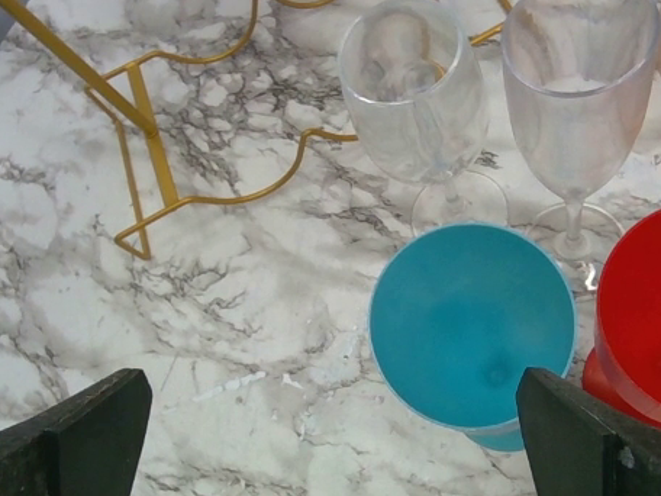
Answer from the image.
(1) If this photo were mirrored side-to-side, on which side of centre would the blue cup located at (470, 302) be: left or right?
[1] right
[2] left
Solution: [2]
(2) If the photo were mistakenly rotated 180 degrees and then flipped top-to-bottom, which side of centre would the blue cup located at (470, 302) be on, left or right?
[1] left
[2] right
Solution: [1]
